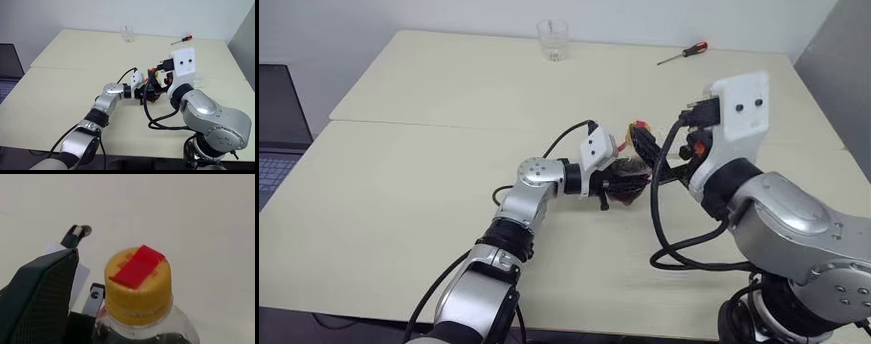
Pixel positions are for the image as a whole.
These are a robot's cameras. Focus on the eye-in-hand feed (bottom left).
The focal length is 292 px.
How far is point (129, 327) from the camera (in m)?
0.118
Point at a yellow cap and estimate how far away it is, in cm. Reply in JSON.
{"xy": [137, 282], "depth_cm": 10.5}
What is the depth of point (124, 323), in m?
0.116
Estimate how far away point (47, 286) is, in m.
0.075
